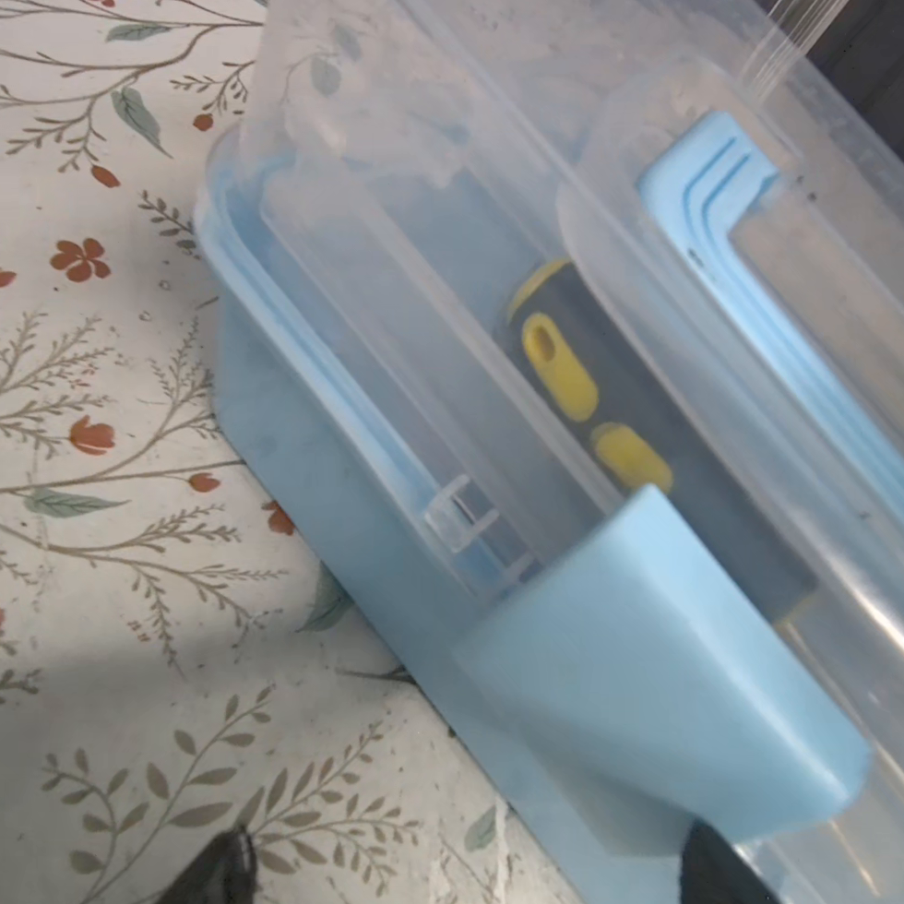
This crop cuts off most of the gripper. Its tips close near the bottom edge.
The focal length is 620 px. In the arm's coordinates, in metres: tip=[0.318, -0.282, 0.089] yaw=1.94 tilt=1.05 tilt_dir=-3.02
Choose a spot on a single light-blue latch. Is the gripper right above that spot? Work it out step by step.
Single light-blue latch: at (649, 685)
Where the gripper would land: (338, 885)
Error right in the picture: about 0.020 m
Error up in the picture: about 0.021 m
Picture right, in the arm's axes = (cos(yaw), sin(yaw)) = (cos(1.94), sin(1.94)) = (-0.361, 0.933)
Picture up, in the arm's axes = (-sin(yaw), cos(yaw)) = (-0.933, -0.361)
Move = error right * picture right + error up * picture up = 0.020 * (-0.361, 0.933) + 0.021 * (-0.933, -0.361) = (-0.027, 0.011) m
Goal = tip + move = (0.318, -0.282) + (-0.027, 0.011) = (0.291, -0.271) m
Distance to move = sqrt((-0.027)^2 + 0.011^2) = 0.029 m
Lined up (within 0.02 m)? 0.029 >= 0.02, so no
